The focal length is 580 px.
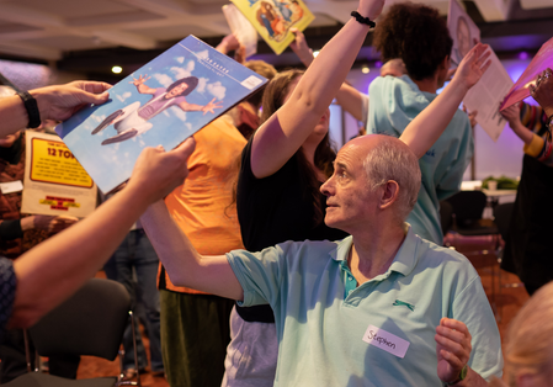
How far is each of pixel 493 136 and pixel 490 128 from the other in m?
0.07

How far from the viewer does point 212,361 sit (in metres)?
2.39

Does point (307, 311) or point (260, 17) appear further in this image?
point (260, 17)

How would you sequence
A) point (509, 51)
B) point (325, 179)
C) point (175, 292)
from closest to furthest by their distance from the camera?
point (325, 179), point (175, 292), point (509, 51)

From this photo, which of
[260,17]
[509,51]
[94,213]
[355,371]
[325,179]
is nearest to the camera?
[94,213]

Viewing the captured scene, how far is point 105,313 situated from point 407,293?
175 centimetres

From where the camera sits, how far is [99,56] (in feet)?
39.0

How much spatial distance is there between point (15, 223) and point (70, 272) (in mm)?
2290

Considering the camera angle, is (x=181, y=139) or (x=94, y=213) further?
(x=181, y=139)

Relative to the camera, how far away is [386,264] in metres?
1.55

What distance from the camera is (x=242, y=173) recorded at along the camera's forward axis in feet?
5.61

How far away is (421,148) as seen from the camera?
1.88 m

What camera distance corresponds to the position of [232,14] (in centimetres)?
340

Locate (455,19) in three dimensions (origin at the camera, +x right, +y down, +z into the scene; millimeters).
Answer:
(812, -792, 2625)

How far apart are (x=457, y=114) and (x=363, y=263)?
3.21 ft

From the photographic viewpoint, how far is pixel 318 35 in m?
9.68

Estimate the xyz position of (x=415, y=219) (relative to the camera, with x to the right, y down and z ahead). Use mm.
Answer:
(505, 95, 2072)

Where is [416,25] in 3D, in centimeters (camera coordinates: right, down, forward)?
(56, -66, 230)

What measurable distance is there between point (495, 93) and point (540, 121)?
0.62m

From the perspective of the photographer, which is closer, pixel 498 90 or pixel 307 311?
pixel 307 311

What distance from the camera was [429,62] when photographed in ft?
7.59

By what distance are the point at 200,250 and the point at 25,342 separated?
1.26 meters

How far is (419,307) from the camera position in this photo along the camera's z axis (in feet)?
4.65
